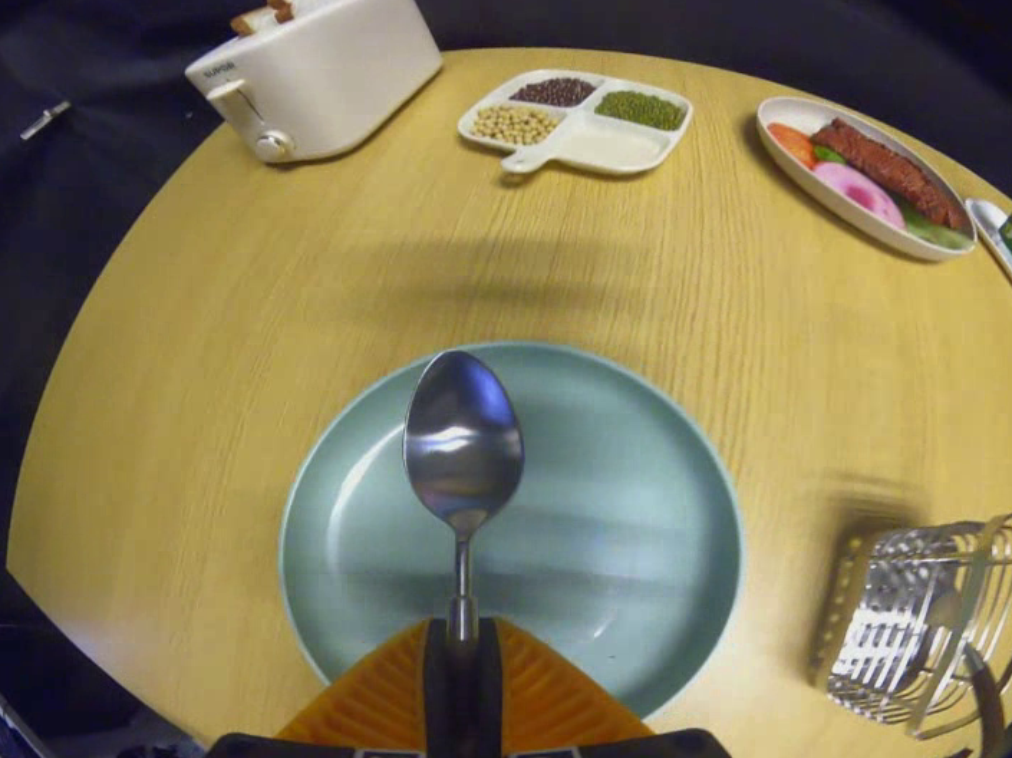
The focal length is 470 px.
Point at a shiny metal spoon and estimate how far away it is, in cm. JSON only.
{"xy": [465, 455], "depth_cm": 14.8}
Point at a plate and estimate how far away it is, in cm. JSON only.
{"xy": [606, 549], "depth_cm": 19.4}
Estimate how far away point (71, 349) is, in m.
0.347
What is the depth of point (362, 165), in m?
0.315
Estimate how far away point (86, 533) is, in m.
0.272
